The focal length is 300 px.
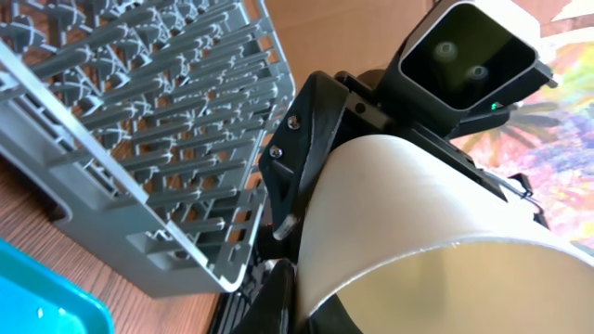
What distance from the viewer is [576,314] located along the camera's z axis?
0.272 ft

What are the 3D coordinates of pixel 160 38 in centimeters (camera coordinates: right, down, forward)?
(-18.7, -17.6, 40.5)

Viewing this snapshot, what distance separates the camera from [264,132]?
1.800 ft

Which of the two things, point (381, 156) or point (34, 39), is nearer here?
point (381, 156)

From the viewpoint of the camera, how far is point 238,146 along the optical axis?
489 mm

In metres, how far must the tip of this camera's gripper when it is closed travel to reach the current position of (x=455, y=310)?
0.064

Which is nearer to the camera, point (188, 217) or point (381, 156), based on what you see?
point (381, 156)

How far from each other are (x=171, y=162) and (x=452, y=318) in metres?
0.382

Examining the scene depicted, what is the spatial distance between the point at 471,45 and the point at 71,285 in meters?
0.336

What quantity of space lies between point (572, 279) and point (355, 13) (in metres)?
0.787

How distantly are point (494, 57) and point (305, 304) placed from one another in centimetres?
13.0

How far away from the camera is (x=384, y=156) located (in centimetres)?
10.0

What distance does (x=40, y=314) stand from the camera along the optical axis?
0.245 m

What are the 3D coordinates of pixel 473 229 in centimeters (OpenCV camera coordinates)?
(3.7, 1.3, 6.2)

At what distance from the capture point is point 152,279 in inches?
12.50

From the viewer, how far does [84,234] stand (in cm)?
26.9

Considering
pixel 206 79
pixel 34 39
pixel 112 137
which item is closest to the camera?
pixel 34 39

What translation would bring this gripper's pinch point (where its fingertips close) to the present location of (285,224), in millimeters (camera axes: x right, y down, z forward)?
(-4, -13, 13)

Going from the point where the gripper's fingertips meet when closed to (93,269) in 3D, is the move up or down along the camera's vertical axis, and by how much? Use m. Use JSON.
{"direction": "down", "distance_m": 0.065}

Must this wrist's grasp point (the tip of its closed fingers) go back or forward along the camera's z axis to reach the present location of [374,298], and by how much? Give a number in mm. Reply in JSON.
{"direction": "forward", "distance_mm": 24}

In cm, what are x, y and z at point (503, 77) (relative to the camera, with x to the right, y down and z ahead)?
(9.1, -4.0, 13.3)

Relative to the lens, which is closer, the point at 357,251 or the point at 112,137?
the point at 357,251

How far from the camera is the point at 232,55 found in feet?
1.615

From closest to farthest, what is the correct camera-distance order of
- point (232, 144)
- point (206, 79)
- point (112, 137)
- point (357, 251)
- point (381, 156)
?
1. point (357, 251)
2. point (381, 156)
3. point (112, 137)
4. point (206, 79)
5. point (232, 144)

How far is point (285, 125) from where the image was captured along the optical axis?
0.516 feet

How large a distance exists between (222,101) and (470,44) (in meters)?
0.409

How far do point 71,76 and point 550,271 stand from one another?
14.70 inches
